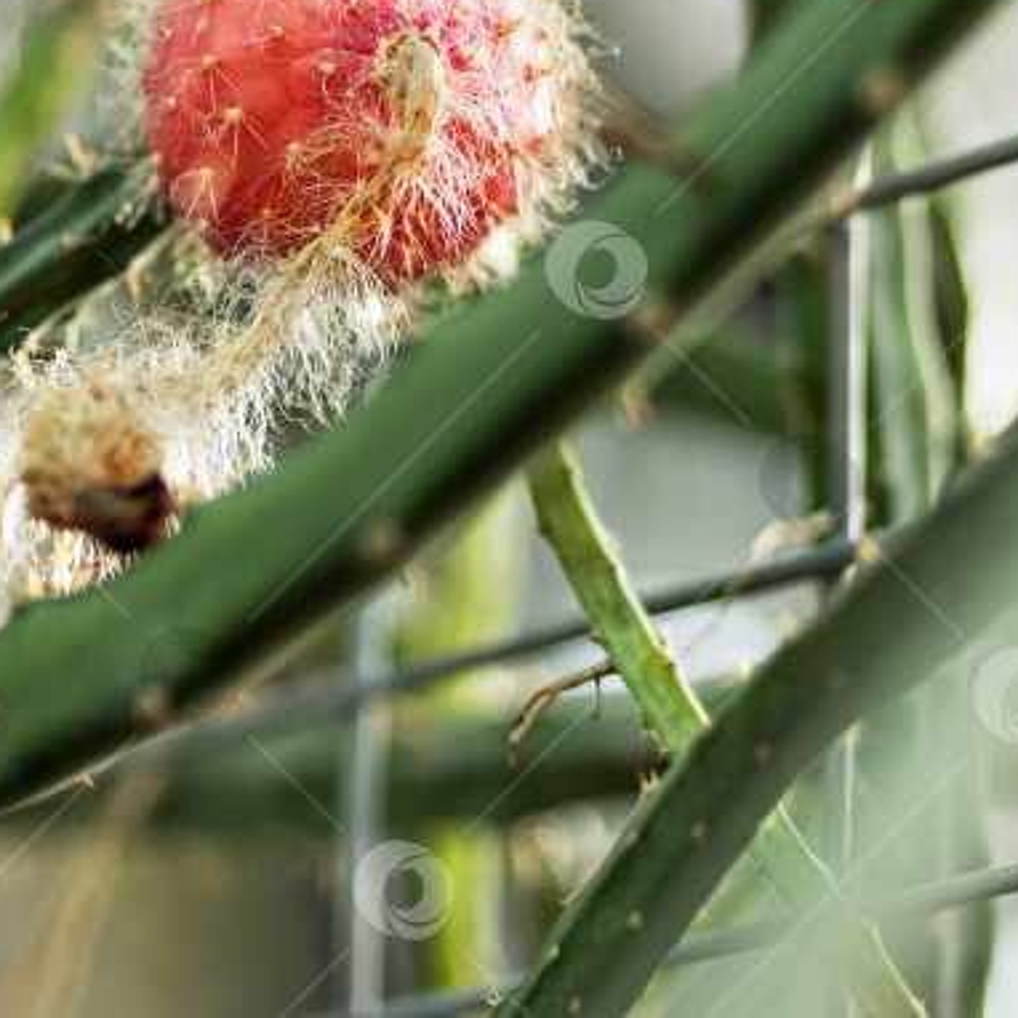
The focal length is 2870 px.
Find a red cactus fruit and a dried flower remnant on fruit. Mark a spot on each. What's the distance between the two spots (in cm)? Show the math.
Red cactus fruit: pixel (355, 78), depth ≈ 23.2 cm
Dried flower remnant on fruit: pixel (99, 462), depth ≈ 21.7 cm
Offset across the image ≈ 3.6 cm
Depth offset = 23.2 - 21.7 = 1.5 cm
Straight-line distance = √(offset across the image² + depth offset²) = √(3.6² + 1.5²) = 3.9 cm
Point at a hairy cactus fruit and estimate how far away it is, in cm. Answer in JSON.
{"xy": [286, 195], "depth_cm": 23.4}
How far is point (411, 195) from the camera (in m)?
0.23
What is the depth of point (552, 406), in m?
0.17
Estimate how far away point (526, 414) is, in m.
0.17
